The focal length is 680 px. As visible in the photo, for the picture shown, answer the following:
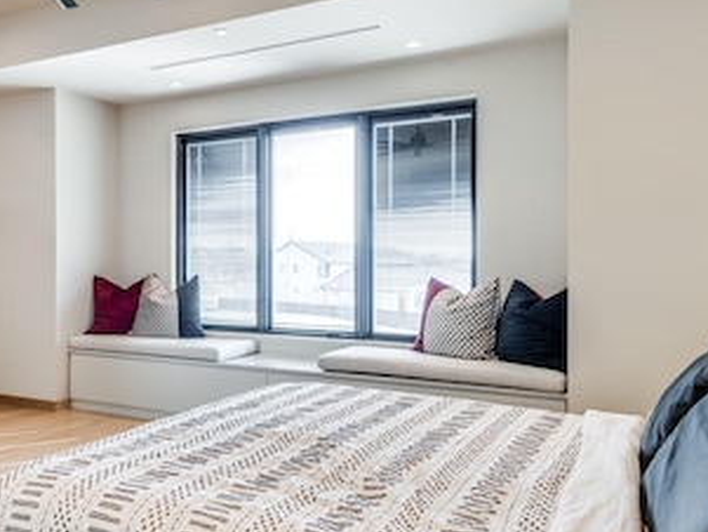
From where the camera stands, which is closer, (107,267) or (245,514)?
(245,514)

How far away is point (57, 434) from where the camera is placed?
4415 millimetres

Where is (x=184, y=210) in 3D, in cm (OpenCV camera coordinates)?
(-150, -48, 580)

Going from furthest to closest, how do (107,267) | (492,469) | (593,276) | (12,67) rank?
1. (107,267)
2. (12,67)
3. (593,276)
4. (492,469)

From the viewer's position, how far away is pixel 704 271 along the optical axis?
3.50 meters

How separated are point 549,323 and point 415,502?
272cm

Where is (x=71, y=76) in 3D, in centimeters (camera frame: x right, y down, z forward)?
(-209, -140, 476)

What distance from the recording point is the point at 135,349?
5.01 metres

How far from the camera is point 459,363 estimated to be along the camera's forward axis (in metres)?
4.29

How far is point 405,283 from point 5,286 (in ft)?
10.6

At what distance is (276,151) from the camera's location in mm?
5529

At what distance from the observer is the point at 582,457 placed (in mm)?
2184

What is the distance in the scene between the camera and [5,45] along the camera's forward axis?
442 cm

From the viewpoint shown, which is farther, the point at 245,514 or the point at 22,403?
the point at 22,403

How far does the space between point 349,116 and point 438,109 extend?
68 centimetres

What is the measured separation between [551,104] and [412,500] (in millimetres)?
3459

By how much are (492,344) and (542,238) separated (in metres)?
0.78

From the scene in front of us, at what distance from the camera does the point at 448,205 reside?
16.5 feet

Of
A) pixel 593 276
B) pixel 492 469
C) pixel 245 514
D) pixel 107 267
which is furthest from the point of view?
pixel 107 267

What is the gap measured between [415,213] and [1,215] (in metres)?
3.34

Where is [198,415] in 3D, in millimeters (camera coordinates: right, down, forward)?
(-610, 578, 2575)

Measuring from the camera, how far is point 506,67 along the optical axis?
187 inches
